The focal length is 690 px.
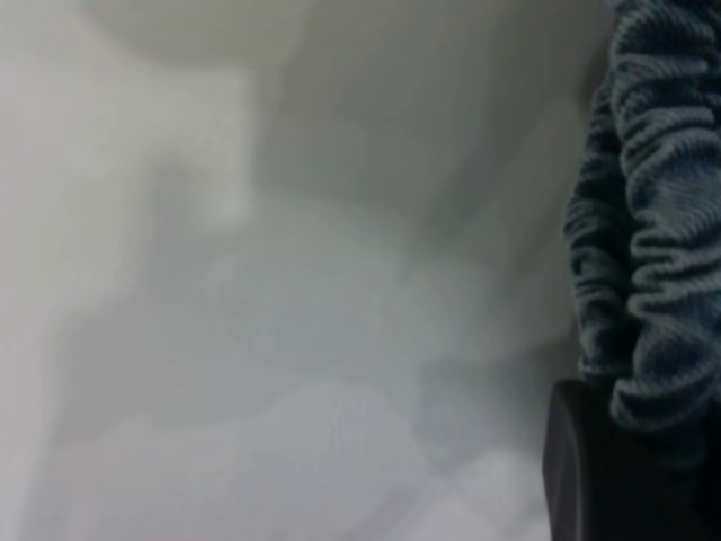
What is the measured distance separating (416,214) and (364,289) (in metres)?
0.02

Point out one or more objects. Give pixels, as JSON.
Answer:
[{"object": "gathered waistband", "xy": [652, 227]}]

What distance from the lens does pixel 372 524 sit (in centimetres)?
17.0

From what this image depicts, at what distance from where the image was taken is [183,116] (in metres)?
0.14

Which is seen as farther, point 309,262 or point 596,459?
point 309,262

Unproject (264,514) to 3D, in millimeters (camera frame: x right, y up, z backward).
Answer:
(-25, -56, -165)

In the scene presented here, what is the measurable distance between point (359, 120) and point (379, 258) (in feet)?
0.10

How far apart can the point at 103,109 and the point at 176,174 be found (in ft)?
0.06

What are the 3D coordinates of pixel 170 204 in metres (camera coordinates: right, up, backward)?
(-0.040, 0.015, -0.140)

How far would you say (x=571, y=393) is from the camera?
120 mm

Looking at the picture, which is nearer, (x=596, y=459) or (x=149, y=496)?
(x=596, y=459)

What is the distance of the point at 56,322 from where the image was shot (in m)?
0.14

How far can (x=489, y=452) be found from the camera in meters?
0.17

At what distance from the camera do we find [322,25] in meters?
0.14

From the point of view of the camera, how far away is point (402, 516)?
171 mm

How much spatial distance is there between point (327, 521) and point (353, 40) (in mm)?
111

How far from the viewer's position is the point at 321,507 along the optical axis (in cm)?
16.7
